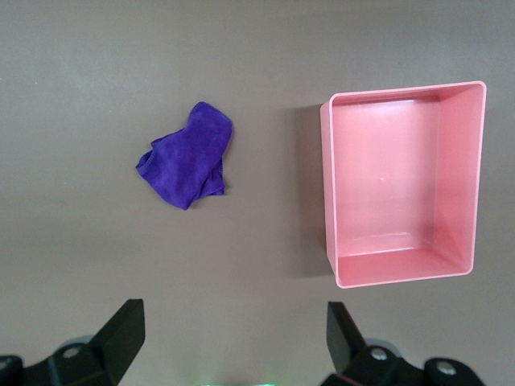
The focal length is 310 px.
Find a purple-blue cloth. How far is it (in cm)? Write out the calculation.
Location: (181, 166)
Endpoints: (158, 193), (232, 130)
Size in pixels = √((232 - 158)² + (193 - 130)²) = 97 px
True size ≈ 17.3 cm
Depth = focal length · true size / size in pixels = 310 · 17.3 / 97 = 55.3 cm
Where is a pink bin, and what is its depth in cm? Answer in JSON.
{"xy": [401, 148], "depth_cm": 57.9}
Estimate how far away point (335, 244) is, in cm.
51.6
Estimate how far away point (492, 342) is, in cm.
69.2
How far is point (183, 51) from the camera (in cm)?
52.7
